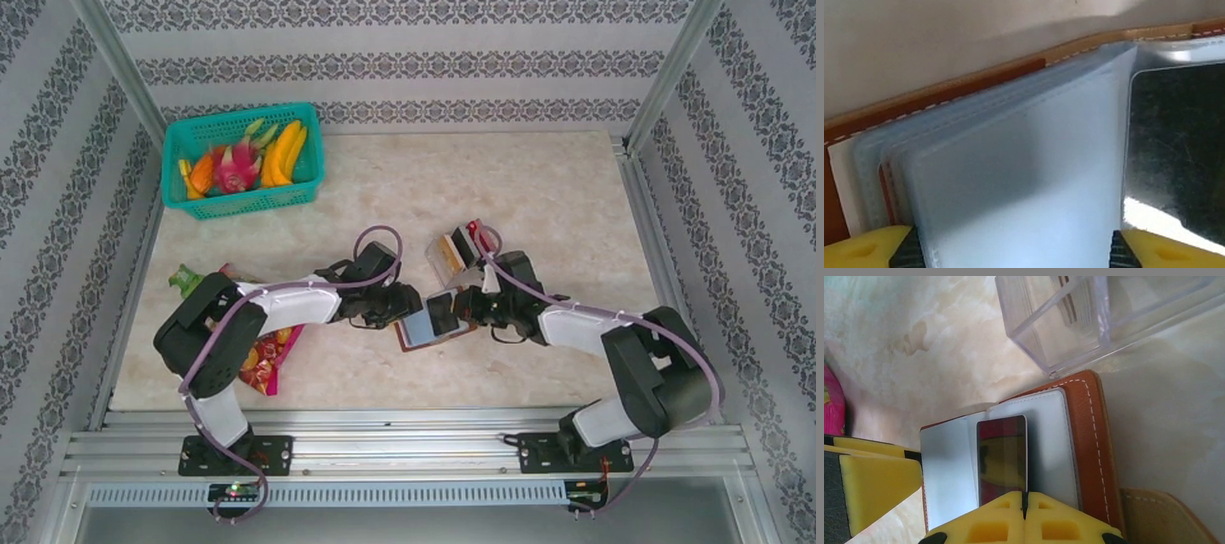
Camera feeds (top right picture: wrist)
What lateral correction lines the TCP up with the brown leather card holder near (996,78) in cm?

Left: 0.4 cm.

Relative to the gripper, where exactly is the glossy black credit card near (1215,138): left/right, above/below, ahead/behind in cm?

Right: 5.2 cm / up: 0.2 cm / forward: 3.7 cm.

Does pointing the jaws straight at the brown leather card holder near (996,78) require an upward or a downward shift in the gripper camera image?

Up.

